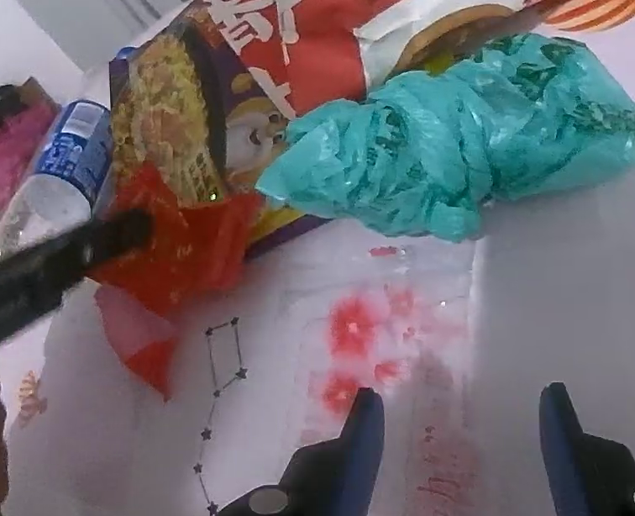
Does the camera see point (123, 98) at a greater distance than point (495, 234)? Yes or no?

Yes

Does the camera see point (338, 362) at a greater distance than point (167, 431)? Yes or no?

No

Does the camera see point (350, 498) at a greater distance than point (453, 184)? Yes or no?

No

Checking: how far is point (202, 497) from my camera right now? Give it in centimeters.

17.4

